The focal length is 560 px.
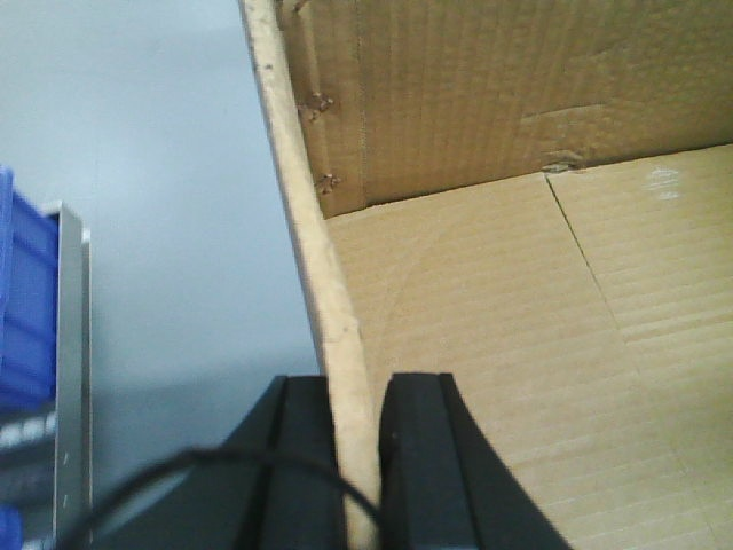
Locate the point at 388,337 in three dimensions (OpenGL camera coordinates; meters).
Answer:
(0.019, -0.046, -0.298)

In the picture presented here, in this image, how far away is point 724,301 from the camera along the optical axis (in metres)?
0.311

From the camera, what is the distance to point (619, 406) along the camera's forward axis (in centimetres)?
27.3

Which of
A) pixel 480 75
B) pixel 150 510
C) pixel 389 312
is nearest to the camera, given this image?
pixel 150 510

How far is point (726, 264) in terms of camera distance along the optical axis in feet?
1.065

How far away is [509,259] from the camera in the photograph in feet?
1.052

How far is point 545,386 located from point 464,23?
176 mm

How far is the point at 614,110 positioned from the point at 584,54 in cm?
4.9

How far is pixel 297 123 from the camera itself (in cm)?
14.2

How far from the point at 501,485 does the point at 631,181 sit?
0.309 meters

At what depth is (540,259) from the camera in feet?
1.047

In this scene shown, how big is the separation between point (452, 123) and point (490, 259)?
83 mm

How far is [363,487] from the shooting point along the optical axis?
0.087 m

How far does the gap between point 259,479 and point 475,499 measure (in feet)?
0.096

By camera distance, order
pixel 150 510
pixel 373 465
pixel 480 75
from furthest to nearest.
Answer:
pixel 480 75 → pixel 373 465 → pixel 150 510

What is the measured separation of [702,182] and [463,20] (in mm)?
208

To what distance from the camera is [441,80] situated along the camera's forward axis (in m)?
0.259

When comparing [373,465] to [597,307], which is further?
[597,307]

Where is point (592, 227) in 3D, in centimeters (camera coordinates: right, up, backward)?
(13.7, 1.3, -32.6)

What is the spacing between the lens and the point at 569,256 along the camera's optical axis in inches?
12.59

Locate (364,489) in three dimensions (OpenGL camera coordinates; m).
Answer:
(0.002, -0.036, -0.086)

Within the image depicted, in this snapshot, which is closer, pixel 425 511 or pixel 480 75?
pixel 425 511
